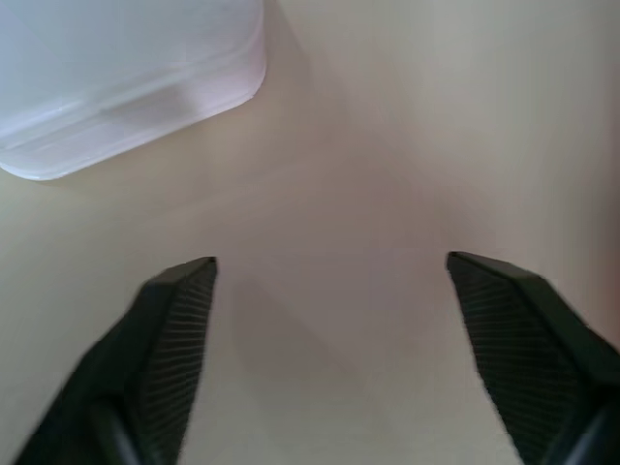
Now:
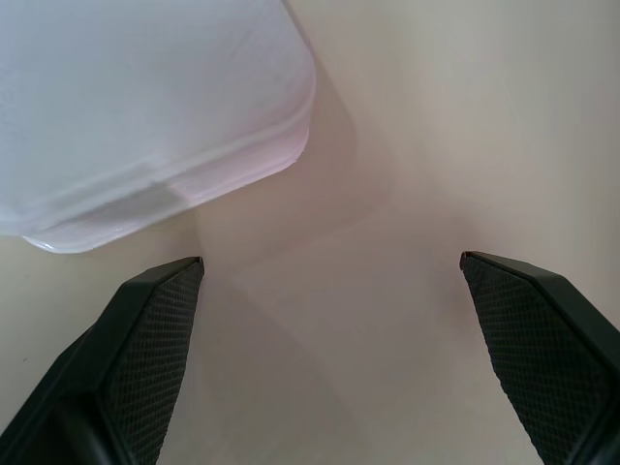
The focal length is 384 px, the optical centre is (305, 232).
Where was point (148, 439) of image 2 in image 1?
on the gripper
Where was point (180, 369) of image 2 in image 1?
on the gripper
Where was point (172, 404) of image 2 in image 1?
on the gripper
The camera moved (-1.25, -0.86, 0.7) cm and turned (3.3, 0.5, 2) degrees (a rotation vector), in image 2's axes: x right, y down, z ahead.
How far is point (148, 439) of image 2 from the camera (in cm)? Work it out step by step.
In image 1: it moves with the camera, so can't triangulate
Depth ≈ 6.7 cm
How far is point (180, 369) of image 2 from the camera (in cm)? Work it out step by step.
In image 1: it moves with the camera, so can't triangulate
Depth ≈ 8.3 cm
